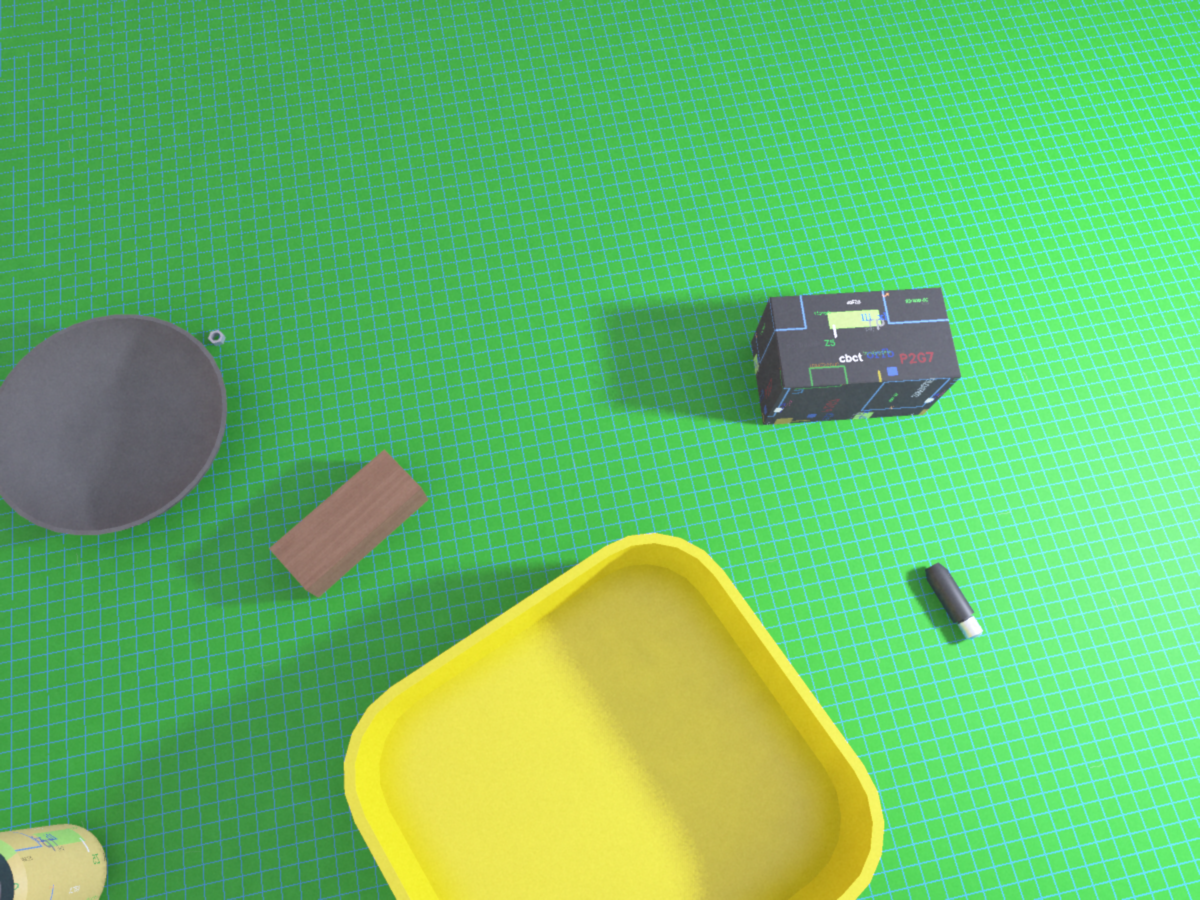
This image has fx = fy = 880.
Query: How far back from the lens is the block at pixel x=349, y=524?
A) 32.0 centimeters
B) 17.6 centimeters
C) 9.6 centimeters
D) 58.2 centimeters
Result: D
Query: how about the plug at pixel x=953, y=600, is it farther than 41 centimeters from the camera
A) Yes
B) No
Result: A
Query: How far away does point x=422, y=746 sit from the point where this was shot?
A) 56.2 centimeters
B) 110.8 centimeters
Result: A
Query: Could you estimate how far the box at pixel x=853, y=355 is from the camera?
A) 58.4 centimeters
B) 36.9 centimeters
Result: A
